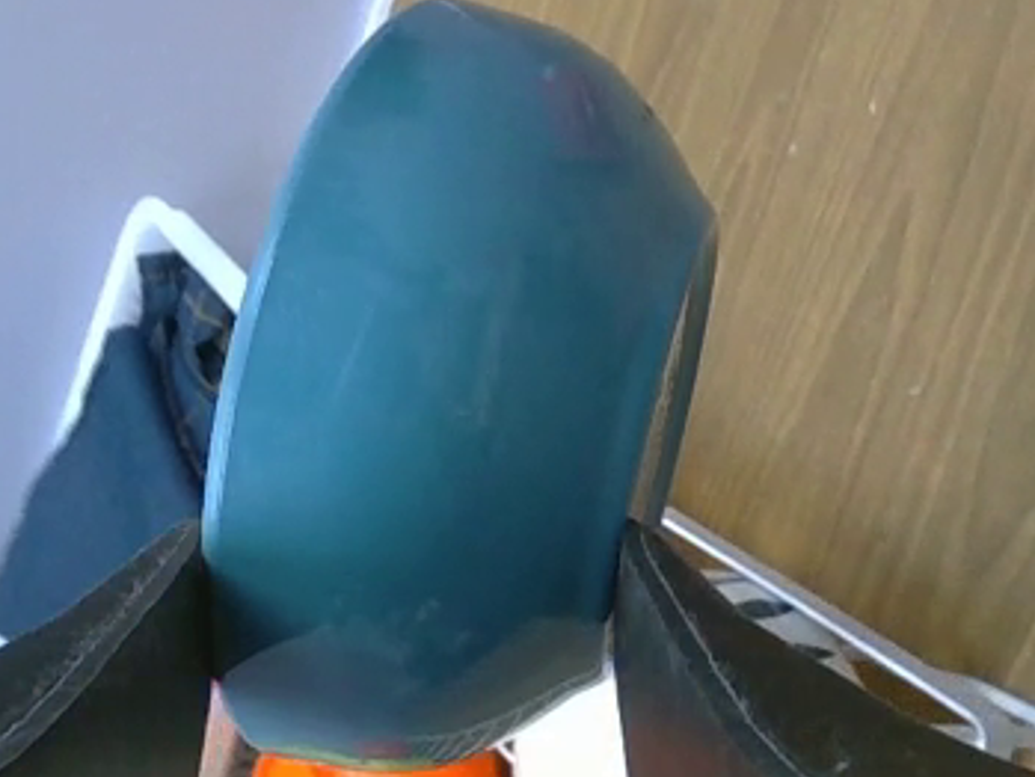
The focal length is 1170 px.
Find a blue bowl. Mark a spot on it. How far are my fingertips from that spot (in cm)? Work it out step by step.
Where the fingertips would meet: at (417, 552), depth ≈ 14.9 cm
Blue bowl: at (470, 330), depth ≈ 12.8 cm
Forward = object depth - fingertip depth = 12.8 - 14.9 = -2.1 cm
Right of the fingertips ≈ 0.7 cm
Down from the fingertips ≈ -2.7 cm
Straight-line distance = √(forward² + right² + down²) = √((-2.1)² + 0.7² + (-2.7)²) = 3.5 cm
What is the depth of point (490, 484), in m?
0.13
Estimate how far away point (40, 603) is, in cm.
62.7
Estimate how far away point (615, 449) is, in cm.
13.6
